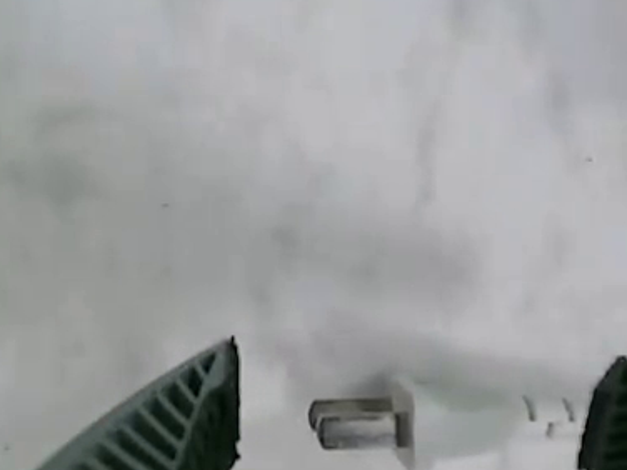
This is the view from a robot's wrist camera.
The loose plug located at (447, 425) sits 5 inches from the camera.
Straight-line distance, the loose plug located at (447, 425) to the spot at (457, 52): 3 inches.
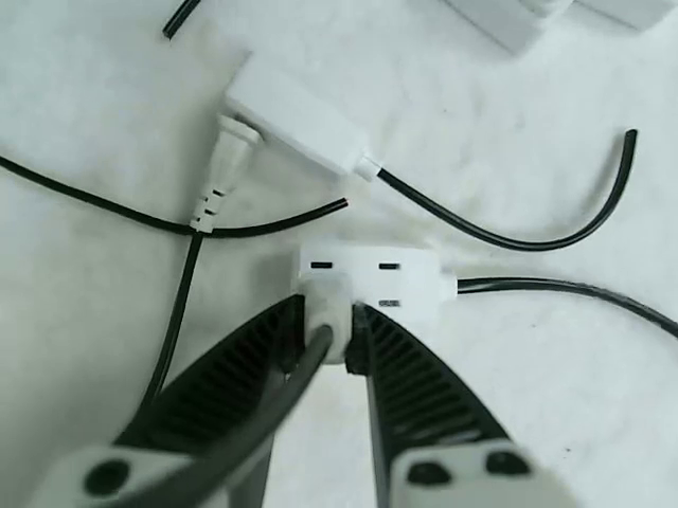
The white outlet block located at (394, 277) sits 6 inches from the camera.
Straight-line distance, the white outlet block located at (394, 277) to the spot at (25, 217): 5 inches.
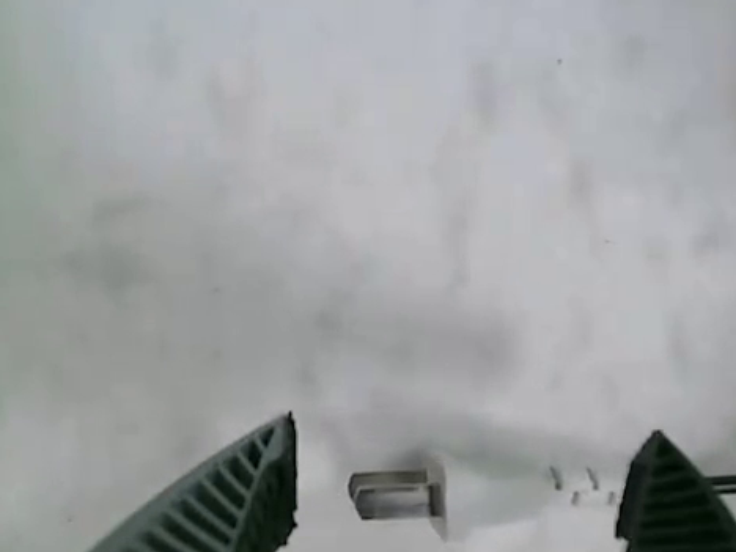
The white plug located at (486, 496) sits 5 inches from the camera.
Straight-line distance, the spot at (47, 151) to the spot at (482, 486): 4 inches.
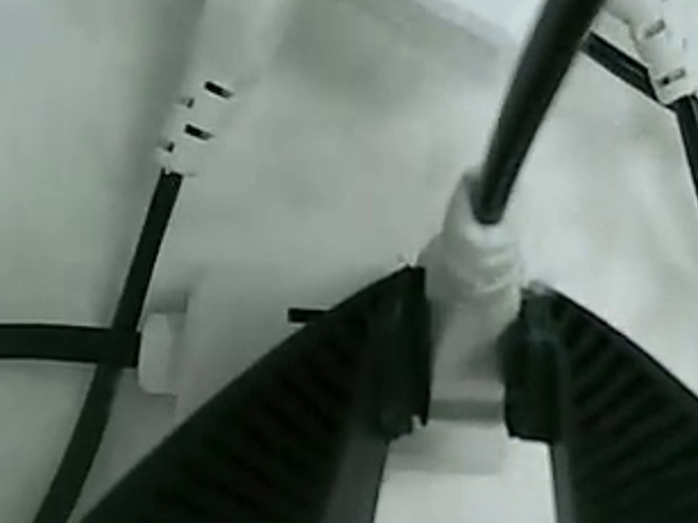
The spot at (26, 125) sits 7 inches from the camera.
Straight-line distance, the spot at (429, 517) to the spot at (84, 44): 4 inches.
